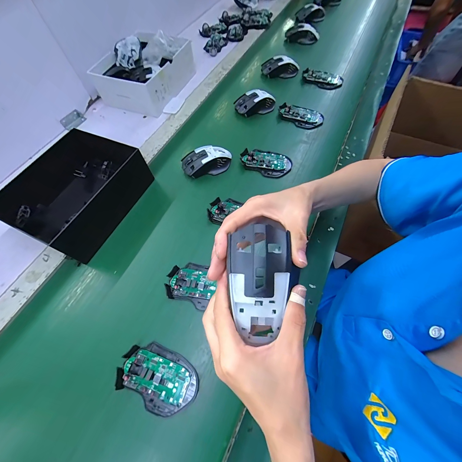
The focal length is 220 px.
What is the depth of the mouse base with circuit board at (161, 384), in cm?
31.3
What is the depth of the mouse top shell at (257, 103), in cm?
56.6
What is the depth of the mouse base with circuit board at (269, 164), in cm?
48.7
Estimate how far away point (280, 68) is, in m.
0.606
